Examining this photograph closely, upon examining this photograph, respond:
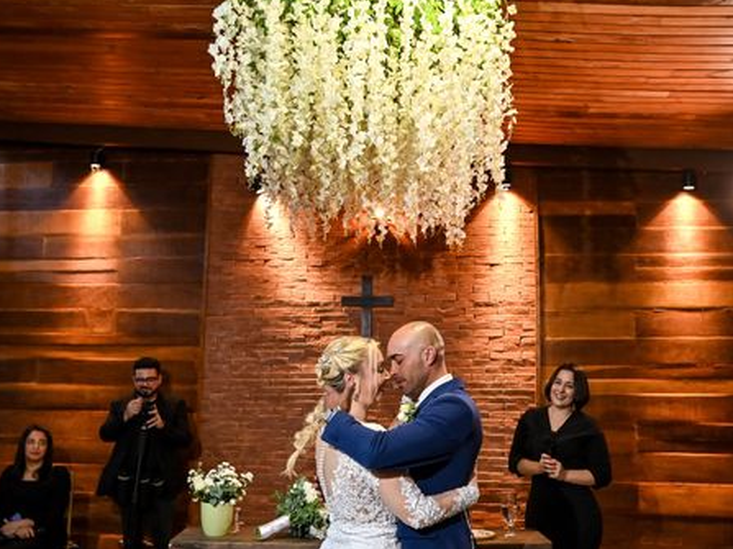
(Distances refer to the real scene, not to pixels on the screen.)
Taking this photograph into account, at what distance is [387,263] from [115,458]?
2.46 meters

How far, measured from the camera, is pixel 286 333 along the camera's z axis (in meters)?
6.36

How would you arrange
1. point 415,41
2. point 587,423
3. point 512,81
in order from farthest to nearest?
point 512,81 → point 587,423 → point 415,41

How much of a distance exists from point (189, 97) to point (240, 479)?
2821 mm

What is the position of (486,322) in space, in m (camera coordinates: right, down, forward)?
(0.92, 0.37, 6.30)

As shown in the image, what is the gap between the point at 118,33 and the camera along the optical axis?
4693mm

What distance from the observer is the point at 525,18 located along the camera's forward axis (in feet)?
14.4

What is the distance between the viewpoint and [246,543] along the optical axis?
11.6ft

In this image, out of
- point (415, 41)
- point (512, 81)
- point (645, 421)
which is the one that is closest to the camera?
point (415, 41)

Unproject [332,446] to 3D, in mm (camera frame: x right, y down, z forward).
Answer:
(-108, 538, 2562)

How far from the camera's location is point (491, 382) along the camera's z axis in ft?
20.4

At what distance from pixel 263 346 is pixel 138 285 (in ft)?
3.65

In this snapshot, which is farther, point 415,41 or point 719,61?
point 719,61

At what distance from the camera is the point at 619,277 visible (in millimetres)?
6437

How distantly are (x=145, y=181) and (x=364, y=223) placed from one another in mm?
1974

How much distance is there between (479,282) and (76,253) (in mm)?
3199

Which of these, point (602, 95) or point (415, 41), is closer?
point (415, 41)

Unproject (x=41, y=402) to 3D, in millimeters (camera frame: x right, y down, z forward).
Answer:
(-2522, 995, 6382)

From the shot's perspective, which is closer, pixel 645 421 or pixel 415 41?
pixel 415 41

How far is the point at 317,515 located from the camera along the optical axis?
3642mm

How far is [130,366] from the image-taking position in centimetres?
637

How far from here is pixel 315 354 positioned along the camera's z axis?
632cm

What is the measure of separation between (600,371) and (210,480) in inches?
141
